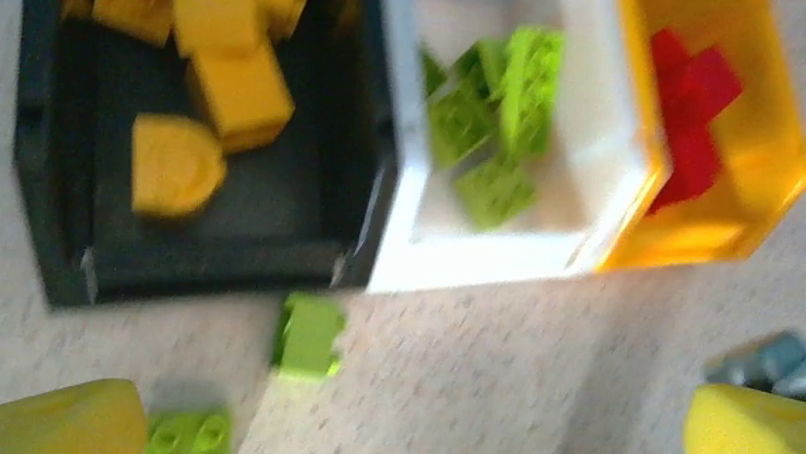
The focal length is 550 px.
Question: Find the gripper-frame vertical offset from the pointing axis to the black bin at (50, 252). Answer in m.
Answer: down 0.020 metres

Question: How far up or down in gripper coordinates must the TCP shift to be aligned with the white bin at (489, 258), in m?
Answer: down 0.062 metres

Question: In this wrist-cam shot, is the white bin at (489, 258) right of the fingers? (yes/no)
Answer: yes

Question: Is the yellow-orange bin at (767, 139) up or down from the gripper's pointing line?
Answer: down

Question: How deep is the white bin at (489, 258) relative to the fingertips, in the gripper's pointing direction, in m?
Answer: about 0.148 metres

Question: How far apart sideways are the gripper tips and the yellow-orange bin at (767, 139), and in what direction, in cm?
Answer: right 20.1 centimetres

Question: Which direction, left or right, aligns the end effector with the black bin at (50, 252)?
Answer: left

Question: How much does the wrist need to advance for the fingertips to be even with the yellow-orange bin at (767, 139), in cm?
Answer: about 23.0 centimetres

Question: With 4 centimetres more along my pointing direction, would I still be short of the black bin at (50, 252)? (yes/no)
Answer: yes

